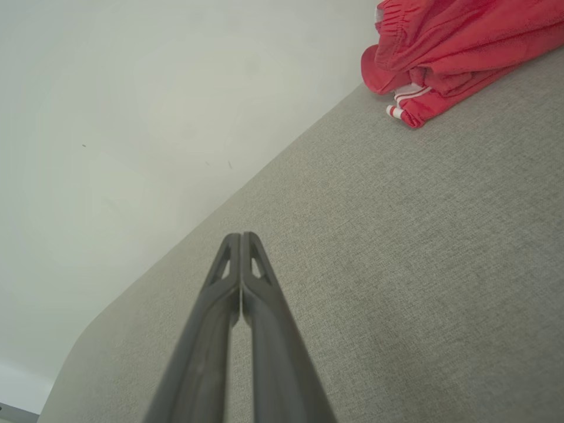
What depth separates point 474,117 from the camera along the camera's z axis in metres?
0.246

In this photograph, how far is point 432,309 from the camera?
17.3 centimetres

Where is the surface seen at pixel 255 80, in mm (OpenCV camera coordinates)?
(-53, -251, 569)

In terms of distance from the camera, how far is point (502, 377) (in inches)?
5.39

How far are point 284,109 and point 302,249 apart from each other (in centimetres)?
41.0

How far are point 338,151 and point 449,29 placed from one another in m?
0.145

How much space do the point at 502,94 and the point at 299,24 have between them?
1.325ft

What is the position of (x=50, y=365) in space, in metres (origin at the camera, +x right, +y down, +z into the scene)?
(-0.824, 0.547, 0.889)

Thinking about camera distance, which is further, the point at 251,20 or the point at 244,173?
the point at 244,173

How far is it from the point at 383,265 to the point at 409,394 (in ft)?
0.271

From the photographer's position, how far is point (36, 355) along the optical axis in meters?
0.855

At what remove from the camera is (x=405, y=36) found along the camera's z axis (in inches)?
10.02

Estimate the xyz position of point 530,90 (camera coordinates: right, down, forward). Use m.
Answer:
(0.182, -0.089, 0.229)

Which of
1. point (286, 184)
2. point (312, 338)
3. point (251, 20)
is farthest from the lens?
point (251, 20)

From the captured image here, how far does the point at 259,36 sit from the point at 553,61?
0.439 metres

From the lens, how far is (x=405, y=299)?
0.609 feet

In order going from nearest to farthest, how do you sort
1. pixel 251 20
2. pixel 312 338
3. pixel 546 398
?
1. pixel 546 398
2. pixel 312 338
3. pixel 251 20

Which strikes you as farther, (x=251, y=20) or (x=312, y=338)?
(x=251, y=20)

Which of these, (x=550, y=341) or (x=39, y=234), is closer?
(x=550, y=341)

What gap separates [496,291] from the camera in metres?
0.160

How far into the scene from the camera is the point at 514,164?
19.9 centimetres

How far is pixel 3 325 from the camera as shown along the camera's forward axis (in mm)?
779

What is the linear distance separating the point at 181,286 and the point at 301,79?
0.445 m
